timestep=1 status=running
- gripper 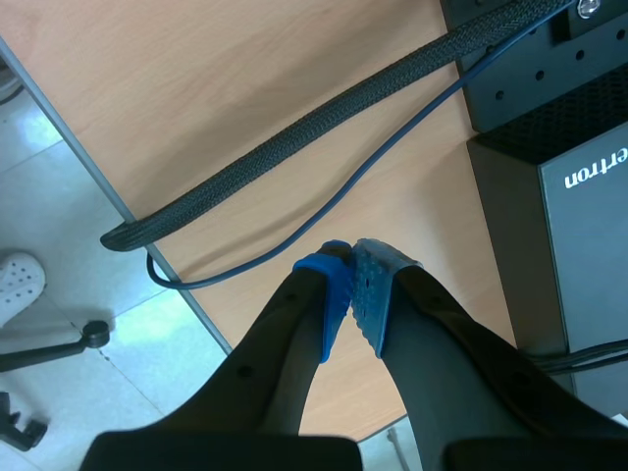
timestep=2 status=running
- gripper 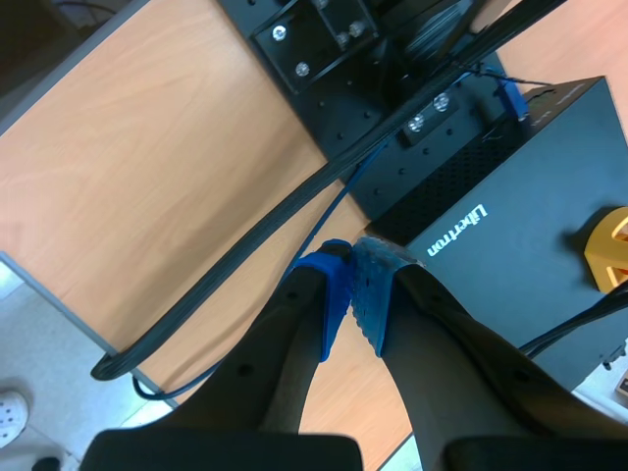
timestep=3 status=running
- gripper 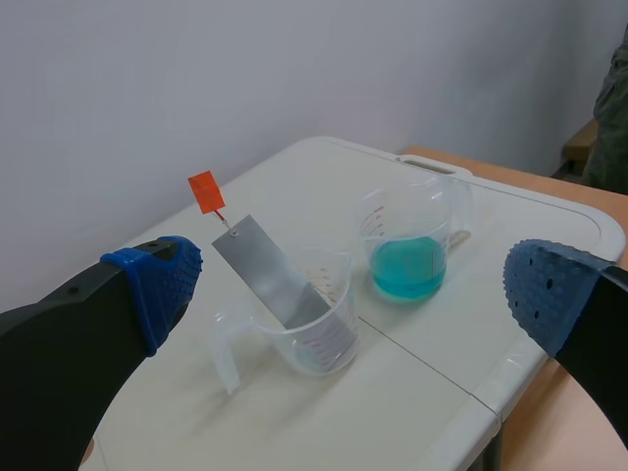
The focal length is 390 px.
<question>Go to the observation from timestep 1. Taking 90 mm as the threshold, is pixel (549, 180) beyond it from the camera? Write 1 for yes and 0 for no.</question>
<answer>1</answer>
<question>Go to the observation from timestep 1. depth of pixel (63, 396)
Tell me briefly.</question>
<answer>Roughly 1151 mm from the viewpoint.</answer>
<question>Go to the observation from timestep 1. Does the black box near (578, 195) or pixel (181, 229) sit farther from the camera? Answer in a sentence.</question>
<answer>That would be pixel (181, 229).</answer>
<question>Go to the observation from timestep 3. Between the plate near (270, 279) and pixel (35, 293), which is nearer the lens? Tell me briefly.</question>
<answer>Looks like the plate near (270, 279).</answer>
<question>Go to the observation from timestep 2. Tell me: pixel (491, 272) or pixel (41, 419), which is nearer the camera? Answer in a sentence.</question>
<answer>Pixel (491, 272) sits closer.</answer>
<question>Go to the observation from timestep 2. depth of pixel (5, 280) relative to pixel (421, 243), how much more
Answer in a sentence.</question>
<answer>Pixel (5, 280) sits 621 mm further back.</answer>
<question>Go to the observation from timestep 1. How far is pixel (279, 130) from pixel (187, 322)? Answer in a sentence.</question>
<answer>It's about 994 mm.</answer>
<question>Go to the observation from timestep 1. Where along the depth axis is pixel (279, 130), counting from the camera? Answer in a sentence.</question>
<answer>The depth is 250 mm.</answer>
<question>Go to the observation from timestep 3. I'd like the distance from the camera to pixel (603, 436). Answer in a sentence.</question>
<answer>The camera is 452 mm from pixel (603, 436).</answer>
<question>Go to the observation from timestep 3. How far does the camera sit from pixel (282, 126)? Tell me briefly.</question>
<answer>About 809 mm from the camera.</answer>
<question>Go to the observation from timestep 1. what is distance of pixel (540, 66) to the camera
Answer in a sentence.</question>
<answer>It's 255 mm away.</answer>
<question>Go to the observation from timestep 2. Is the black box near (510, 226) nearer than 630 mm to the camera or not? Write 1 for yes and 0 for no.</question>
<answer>1</answer>
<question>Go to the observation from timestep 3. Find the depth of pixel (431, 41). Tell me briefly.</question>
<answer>Roughly 1008 mm.</answer>
